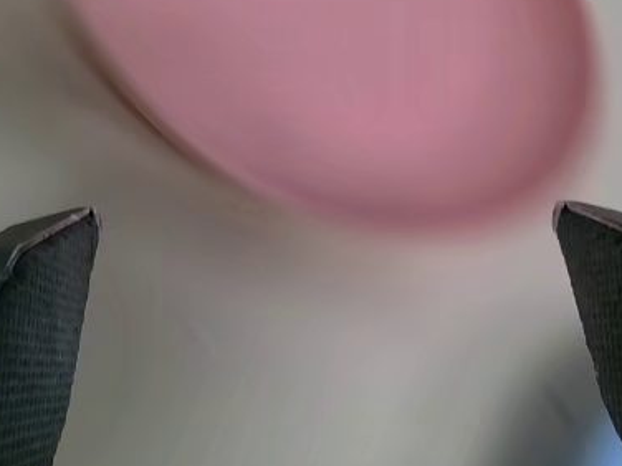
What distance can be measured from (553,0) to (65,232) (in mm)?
225

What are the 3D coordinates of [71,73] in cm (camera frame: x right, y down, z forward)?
(-6.1, -4.1, 16.2)

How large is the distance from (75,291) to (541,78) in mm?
201

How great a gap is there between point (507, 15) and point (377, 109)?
80 millimetres

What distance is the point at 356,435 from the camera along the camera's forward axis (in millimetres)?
172

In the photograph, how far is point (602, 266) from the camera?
9.1cm

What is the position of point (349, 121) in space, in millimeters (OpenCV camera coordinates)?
(12, -35, 203)

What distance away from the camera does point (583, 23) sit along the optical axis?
248 millimetres

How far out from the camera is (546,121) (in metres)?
0.228

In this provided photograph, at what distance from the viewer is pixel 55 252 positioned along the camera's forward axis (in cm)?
8.2

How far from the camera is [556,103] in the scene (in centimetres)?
23.3

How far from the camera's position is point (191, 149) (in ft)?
0.498

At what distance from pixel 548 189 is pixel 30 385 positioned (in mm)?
166

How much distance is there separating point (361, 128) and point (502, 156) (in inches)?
1.91

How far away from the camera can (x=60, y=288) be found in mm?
83

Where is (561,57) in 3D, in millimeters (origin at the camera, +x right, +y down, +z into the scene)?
(92, -65, 243)

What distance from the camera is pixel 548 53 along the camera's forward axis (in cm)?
24.5
